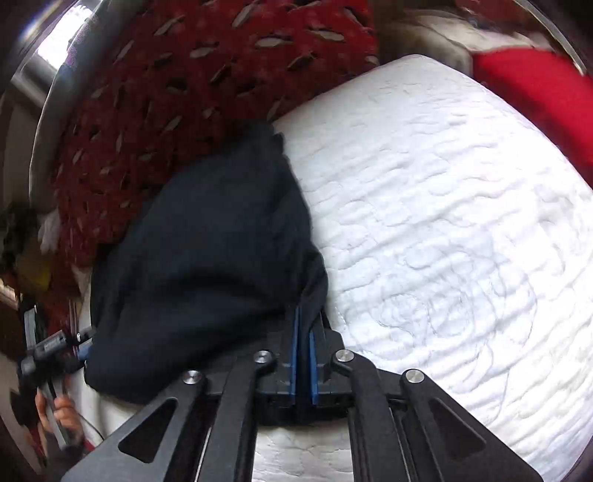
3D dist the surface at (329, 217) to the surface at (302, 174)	6.7 centimetres
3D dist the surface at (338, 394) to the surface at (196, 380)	4.8 centimetres
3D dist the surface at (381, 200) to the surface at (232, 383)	15.5 centimetres
